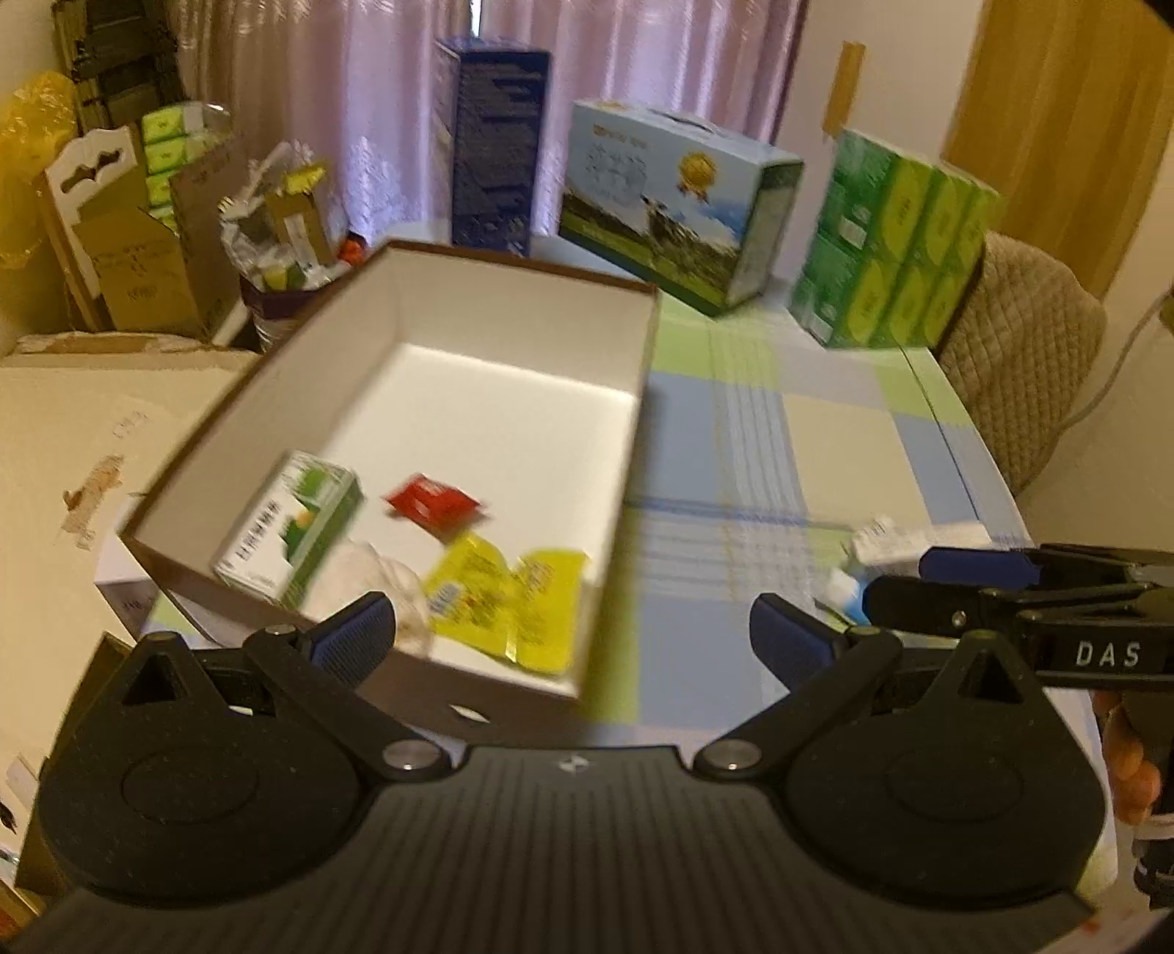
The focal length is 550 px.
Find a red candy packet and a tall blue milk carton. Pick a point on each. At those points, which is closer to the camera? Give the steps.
Red candy packet: pixel (442, 508), depth ~ 36.6 cm
Tall blue milk carton: pixel (682, 200), depth ~ 56.7 cm
Comparison: 36.6 < 56.7
Closer to the camera: red candy packet
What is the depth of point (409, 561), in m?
0.361
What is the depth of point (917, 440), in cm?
52.5
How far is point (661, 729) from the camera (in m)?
0.300
